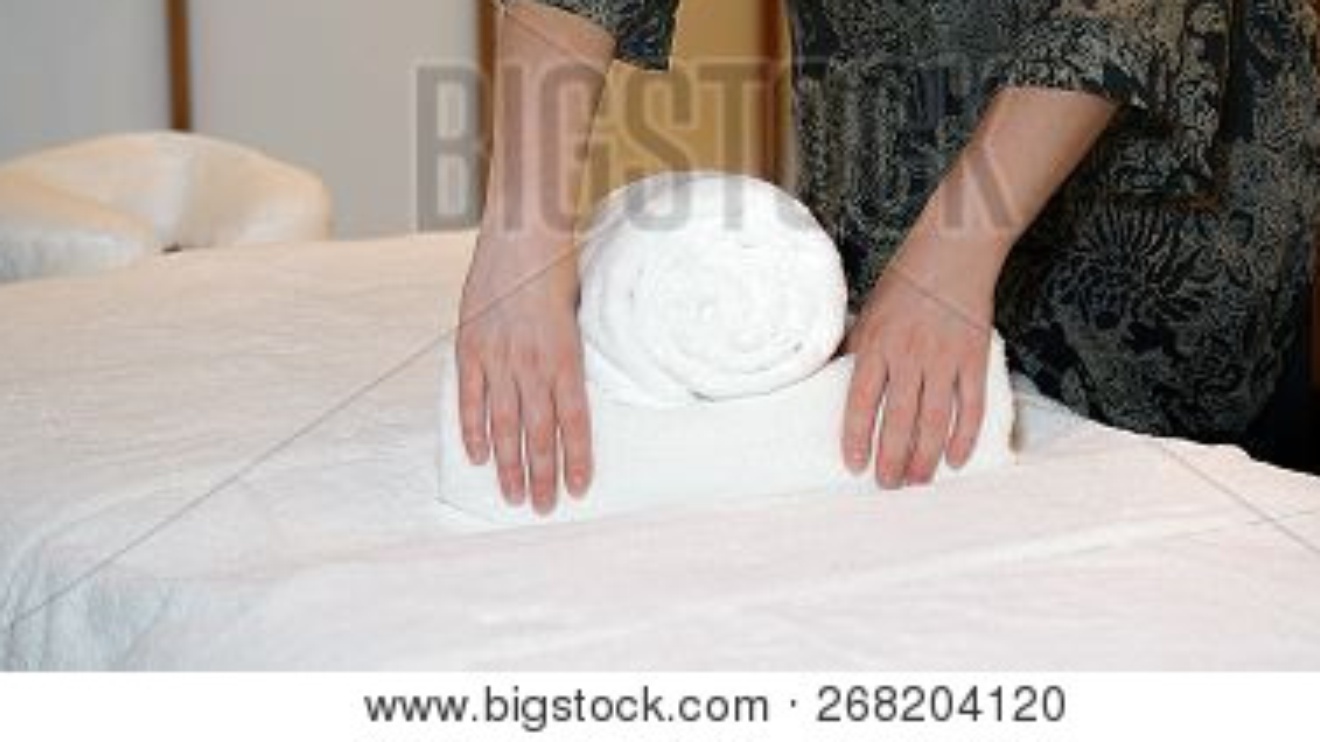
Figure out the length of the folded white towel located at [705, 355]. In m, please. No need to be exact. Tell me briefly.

It's about 0.4 m long.

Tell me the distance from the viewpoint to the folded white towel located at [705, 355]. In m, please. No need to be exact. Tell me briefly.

3.0 m from the camera.

